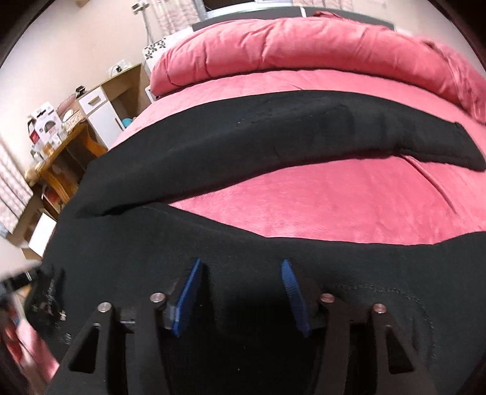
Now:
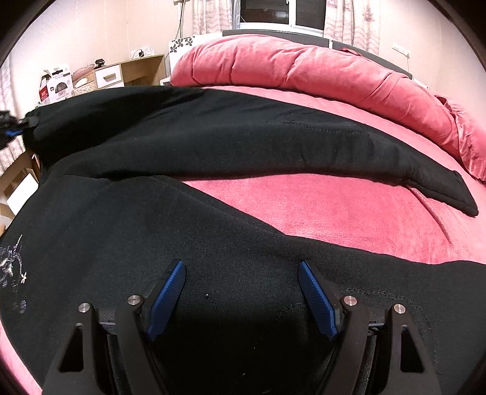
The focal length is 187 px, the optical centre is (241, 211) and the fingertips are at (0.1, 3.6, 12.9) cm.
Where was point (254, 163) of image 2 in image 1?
[229, 172]
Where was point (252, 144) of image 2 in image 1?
[222, 155]
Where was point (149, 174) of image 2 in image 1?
[142, 204]
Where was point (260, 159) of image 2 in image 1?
[234, 167]
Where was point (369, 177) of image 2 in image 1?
[355, 155]
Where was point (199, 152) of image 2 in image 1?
[177, 174]
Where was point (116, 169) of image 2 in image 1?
[114, 205]
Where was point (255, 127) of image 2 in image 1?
[222, 137]
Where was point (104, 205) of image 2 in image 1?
[113, 240]
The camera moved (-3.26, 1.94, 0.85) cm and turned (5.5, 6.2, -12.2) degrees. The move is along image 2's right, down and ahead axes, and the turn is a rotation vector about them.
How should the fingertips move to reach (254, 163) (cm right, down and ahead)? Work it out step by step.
In image 1: (229, 172)
Lens distortion: small
With the camera's turn undone = (229, 172) rotated by (-5.5, -6.2, 12.2) degrees = (216, 186)
Shift in x = 216 - 254 = -38 px
Pixels from centre = 216 - 241 = -25 px
Depth = (focal length · move right - pixels from centre · move ahead) / shift = (187 · (-3.26) - (-25) · 0.85) / (-38) = (-609.62 - (-21.25)) / (-38) = -588.37 / (-38) = 15.5 cm
Right of the camera ≈ 1.1 cm
Down from the camera ≈ -4.2 cm
From the fingertips = (right, down, depth) - fingertips = (1.1, -4.2, 15.5) - (0.1, 3.6, 12.9) = (1.0, -7.8, 2.6) cm
If I closed now, would that point be between the fingertips? no
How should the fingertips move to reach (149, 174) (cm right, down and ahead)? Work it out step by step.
In image 1: (142, 204)
Lens distortion: large, but it has little effect on this depth
With the camera's turn undone = (142, 204) rotated by (-5.5, -6.2, 12.2) degrees = (117, 198)
Shift in x = 117 - 149 = -32 px
Pixels from centre = 117 - 241 = -124 px
Depth = (focal length · move right - pixels from centre · move ahead) / shift = (187 · (-3.26) - (-124) · 0.85) / (-32) = (-609.62 - (-105.4)) / (-32) = -504.22 / (-32) = 15.8 cm
Right of the camera ≈ -8.6 cm
Down from the camera ≈ -3.5 cm
From the fingertips = (right, down, depth) - fingertips = (-8.6, -3.5, 15.8) - (0.1, 3.6, 12.9) = (-8.7, -7.1, 2.9) cm
If I closed now, would that point be between the fingertips? no
